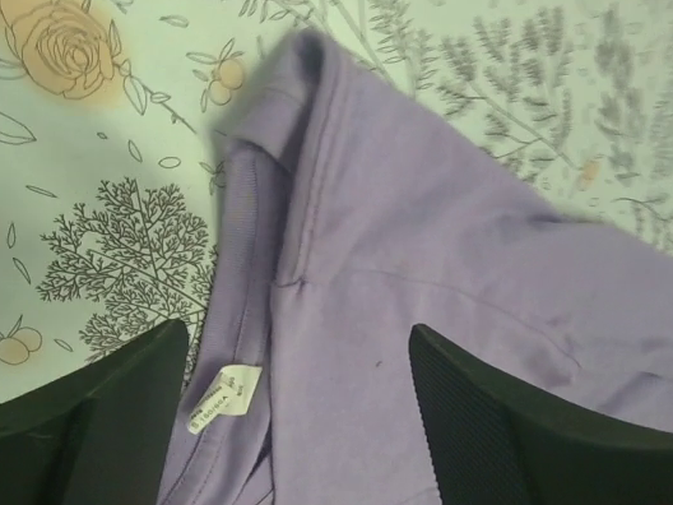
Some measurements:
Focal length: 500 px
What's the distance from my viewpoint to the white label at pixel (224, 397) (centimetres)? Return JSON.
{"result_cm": 20.5}
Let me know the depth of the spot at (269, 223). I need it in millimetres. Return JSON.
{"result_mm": 195}
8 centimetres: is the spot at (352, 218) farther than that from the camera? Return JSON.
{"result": true}
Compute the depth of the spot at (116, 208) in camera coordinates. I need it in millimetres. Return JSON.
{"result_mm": 164}
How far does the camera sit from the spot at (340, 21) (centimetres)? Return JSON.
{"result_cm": 18.9}
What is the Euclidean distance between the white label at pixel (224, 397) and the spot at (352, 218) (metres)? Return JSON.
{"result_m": 0.091}
